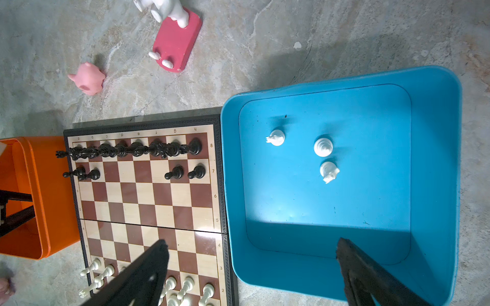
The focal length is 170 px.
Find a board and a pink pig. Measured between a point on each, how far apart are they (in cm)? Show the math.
Board: at (135, 208), depth ≈ 26.2 cm
Pink pig: at (89, 78), depth ≈ 25.2 cm
Difference across the image ≈ 19.2 cm
Depth difference = 26.2 − 25.2 = 1.0 cm
Total distance = √(difference across the image² + depth difference²) = √(19.2² + 1.0²) = 19.2 cm
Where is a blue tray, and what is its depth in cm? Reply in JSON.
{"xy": [388, 117], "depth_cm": 17.7}
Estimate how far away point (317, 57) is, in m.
0.192
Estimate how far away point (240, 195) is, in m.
0.216
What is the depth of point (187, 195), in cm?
23.5
